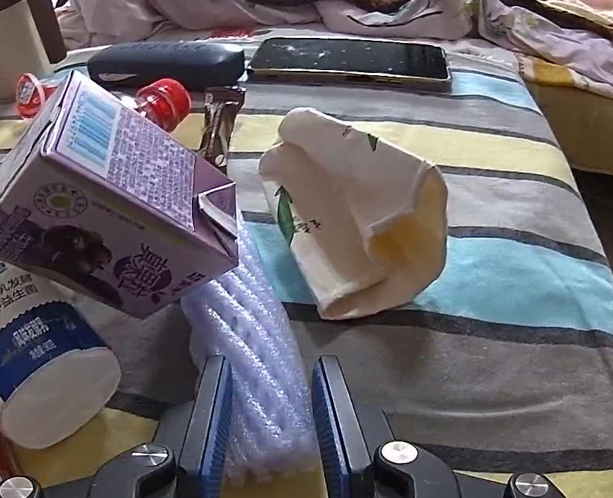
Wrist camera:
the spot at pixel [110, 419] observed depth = 13.4 centimetres
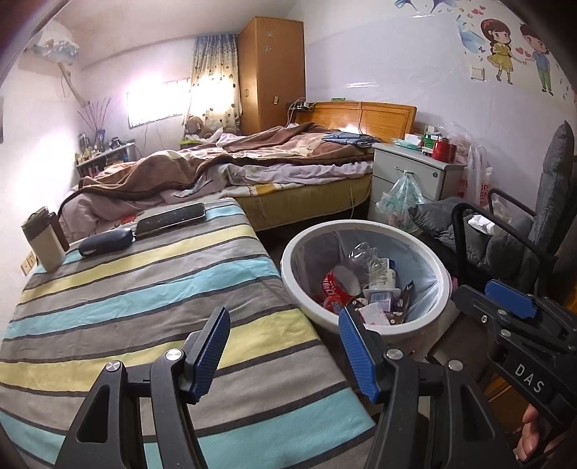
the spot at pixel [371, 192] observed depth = 105.0 centimetres
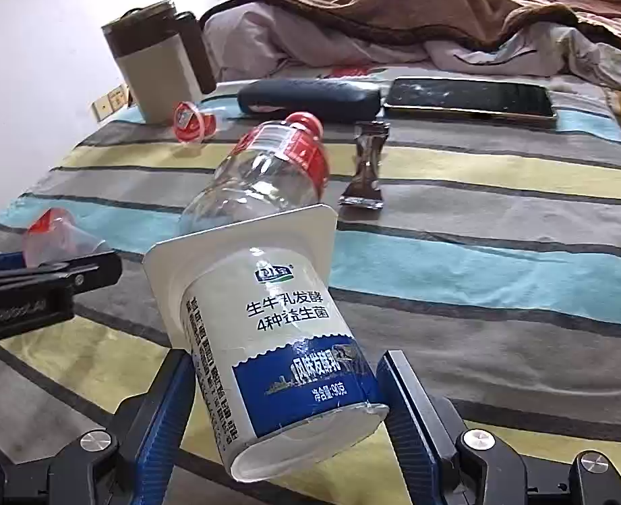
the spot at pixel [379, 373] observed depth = 11.3 centimetres
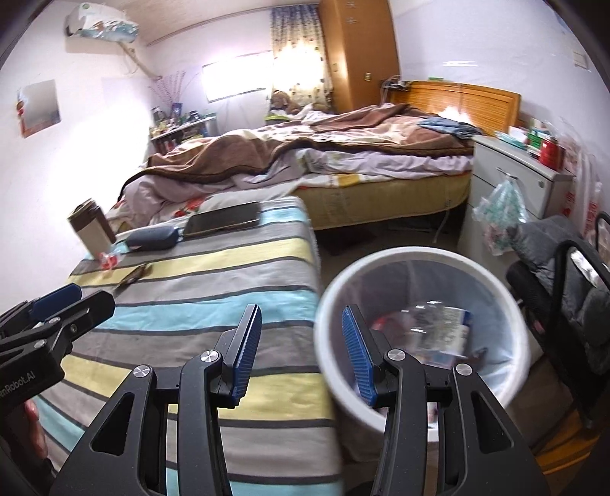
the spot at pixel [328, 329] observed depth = 21.9 centimetres
